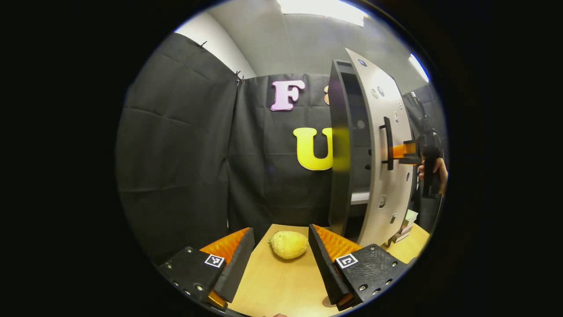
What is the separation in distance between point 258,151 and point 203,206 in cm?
63.0

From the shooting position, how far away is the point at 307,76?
44.36 inches

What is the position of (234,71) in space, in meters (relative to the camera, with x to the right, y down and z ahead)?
(-0.584, -1.280, 1.391)

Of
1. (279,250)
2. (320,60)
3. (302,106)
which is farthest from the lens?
(320,60)

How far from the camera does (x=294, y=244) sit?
1.760 feet

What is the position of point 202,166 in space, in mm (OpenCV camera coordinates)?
(-555, 53, 898)

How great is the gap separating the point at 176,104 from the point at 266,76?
3.143 ft

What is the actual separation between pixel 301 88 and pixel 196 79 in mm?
937

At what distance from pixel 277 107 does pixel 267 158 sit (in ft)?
1.62

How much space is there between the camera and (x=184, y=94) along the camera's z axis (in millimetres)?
779

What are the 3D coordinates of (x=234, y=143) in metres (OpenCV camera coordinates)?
(-0.380, -0.152, 1.120)

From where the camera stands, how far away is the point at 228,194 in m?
1.05

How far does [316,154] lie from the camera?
95.7cm

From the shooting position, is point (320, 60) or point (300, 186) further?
point (320, 60)

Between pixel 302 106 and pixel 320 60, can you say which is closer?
pixel 302 106

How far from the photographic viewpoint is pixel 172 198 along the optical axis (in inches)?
25.93

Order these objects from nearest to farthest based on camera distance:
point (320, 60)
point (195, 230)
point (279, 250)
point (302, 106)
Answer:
1. point (279, 250)
2. point (195, 230)
3. point (302, 106)
4. point (320, 60)

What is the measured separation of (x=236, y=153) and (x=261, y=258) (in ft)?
2.87

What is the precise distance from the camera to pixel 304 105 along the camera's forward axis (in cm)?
106.1

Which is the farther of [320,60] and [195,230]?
[320,60]

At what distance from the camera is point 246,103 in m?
1.20

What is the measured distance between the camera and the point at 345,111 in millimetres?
507

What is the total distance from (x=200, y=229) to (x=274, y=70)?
3527 mm
